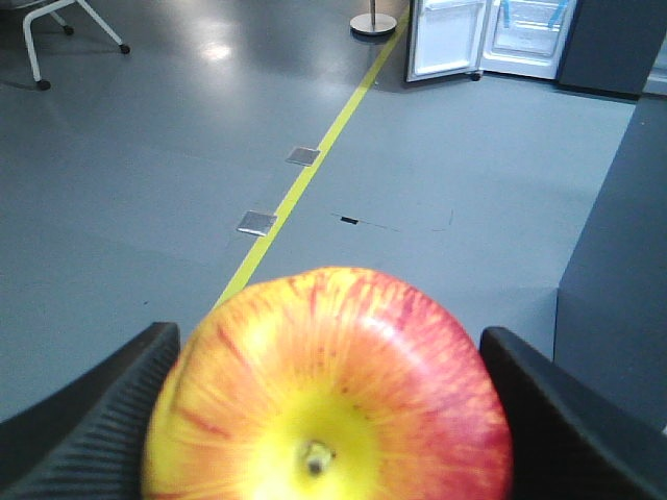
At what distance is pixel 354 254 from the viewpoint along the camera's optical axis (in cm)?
174.3

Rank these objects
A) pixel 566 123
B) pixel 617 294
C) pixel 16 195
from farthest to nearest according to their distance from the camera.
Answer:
pixel 566 123 > pixel 16 195 > pixel 617 294

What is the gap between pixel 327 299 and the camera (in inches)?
3.84

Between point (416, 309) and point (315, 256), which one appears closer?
point (416, 309)

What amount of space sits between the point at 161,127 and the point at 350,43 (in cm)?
122.7

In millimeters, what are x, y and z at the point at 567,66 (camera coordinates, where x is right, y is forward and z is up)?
(1096, 2397, 782)

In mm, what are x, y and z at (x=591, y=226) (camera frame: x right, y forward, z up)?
(668, 1326, 20)

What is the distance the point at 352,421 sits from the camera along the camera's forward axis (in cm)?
9.1

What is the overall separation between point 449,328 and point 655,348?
826 mm

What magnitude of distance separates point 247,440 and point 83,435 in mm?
26

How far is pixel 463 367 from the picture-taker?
0.313ft

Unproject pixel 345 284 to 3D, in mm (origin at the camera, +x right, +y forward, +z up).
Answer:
(3, 100, -10)

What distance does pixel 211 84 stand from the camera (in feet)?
8.666

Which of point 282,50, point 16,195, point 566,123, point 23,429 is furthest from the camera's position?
point 282,50

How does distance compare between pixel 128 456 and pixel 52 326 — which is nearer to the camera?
pixel 128 456

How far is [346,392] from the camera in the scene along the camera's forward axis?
91 mm

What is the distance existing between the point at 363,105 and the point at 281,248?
0.996 meters

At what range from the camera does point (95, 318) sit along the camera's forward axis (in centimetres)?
159.4

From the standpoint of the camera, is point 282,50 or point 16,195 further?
point 282,50

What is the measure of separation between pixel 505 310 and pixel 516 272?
0.555ft

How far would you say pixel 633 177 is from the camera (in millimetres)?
1050

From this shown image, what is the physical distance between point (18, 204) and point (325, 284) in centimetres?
225.9

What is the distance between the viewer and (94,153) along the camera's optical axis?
2233mm
